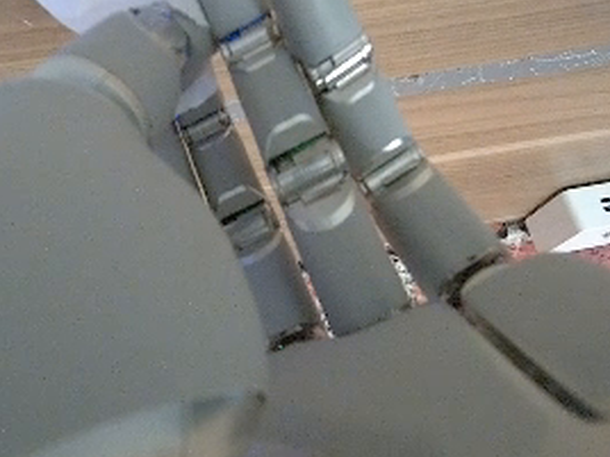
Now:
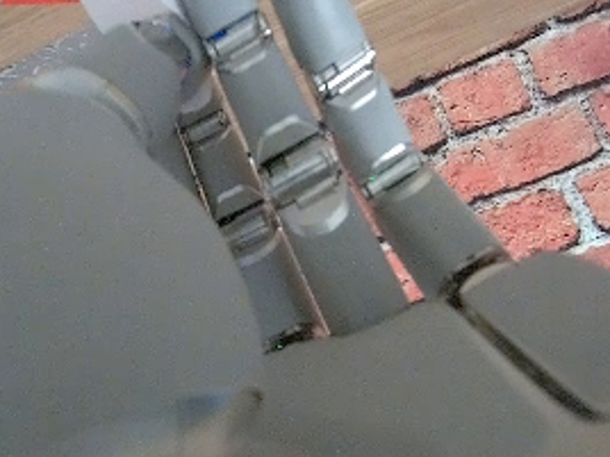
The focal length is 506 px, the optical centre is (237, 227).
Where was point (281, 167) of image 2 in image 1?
moved
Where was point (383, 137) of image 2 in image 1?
moved
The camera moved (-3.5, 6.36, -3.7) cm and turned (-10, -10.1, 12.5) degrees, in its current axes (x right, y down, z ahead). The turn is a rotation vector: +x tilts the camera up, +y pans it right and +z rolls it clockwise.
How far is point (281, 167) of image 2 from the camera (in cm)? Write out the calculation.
Match in image 1: it moved, so can't triangulate
Depth ≈ 11.7 cm
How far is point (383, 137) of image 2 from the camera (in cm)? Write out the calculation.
Match in image 1: it moved, so can't triangulate
Depth ≈ 11.6 cm
